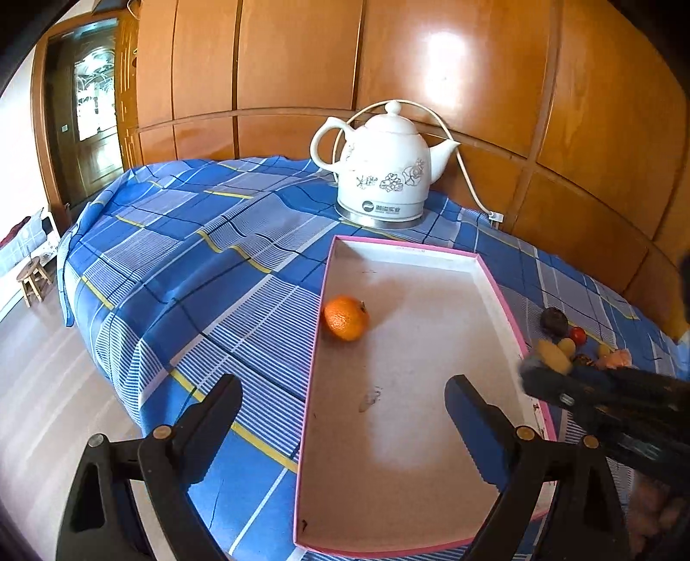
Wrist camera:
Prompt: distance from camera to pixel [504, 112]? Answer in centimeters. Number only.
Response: 33.7

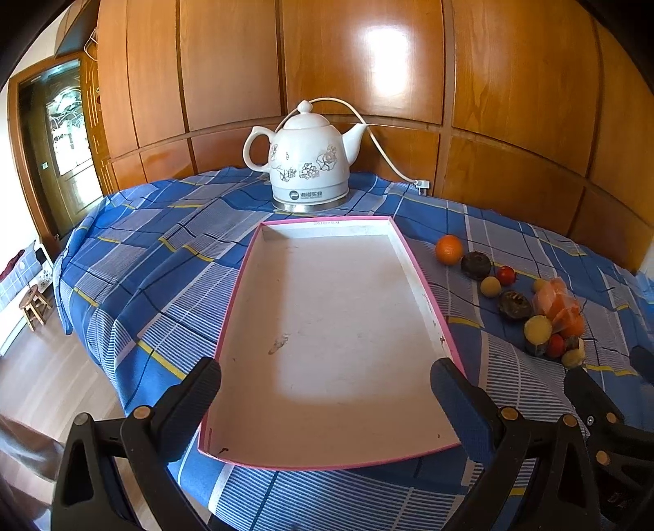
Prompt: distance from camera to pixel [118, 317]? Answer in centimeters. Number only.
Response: 21.6

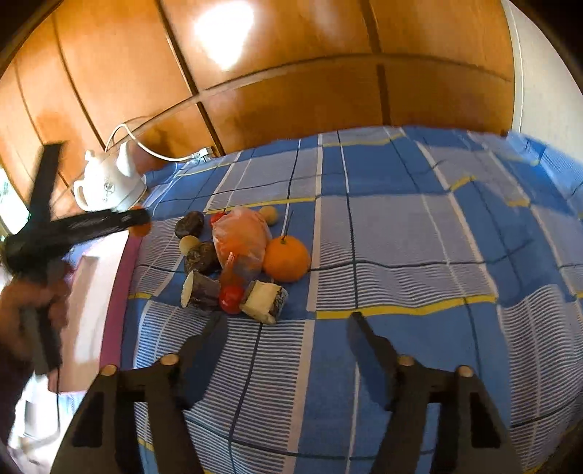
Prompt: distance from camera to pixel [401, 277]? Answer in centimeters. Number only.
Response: 17.3

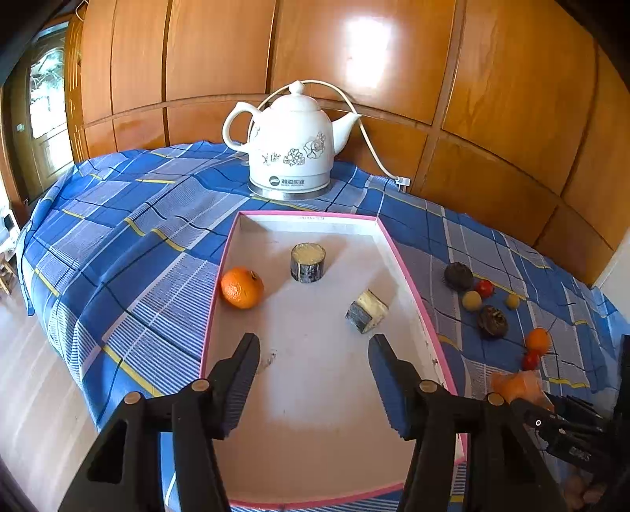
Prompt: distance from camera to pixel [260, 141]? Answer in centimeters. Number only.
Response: 33.3

